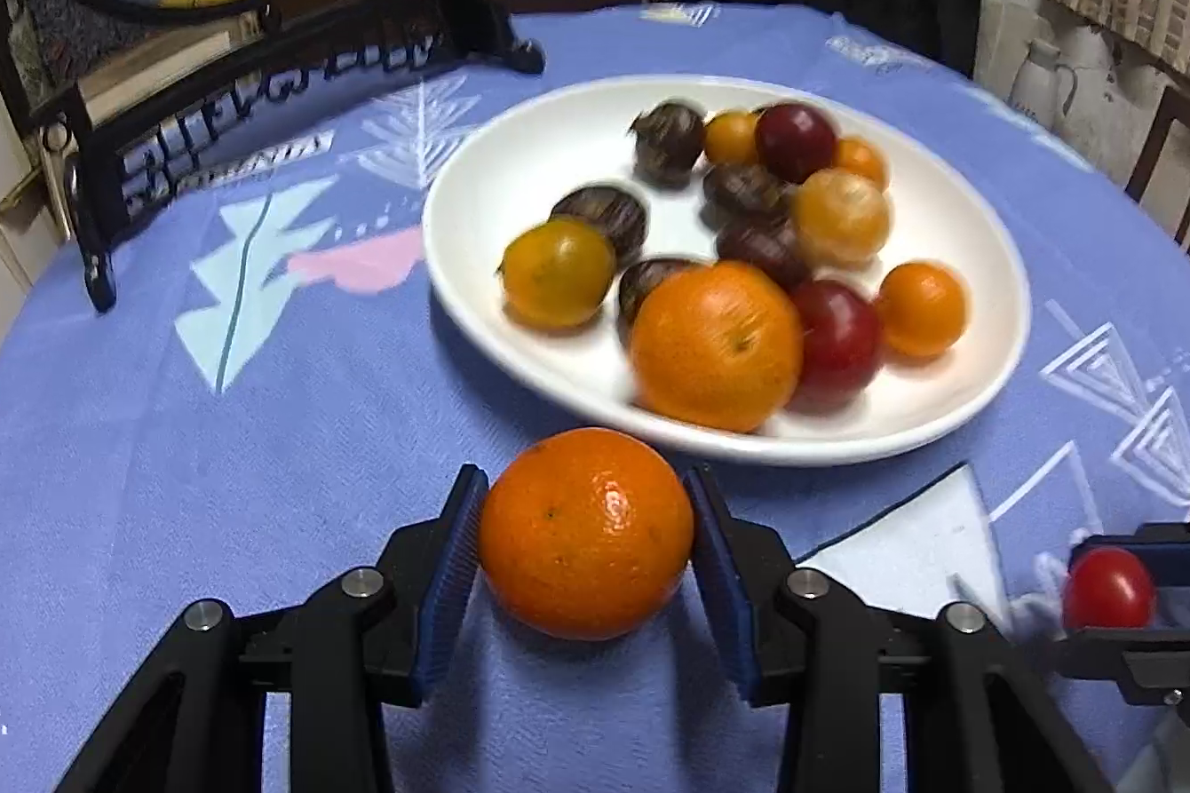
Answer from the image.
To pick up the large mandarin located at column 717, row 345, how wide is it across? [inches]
1.9 in

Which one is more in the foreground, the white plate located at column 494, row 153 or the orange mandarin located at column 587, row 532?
the orange mandarin

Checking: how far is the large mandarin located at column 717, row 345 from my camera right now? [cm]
12.7 cm

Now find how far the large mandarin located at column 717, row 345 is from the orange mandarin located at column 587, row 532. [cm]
5.6 cm

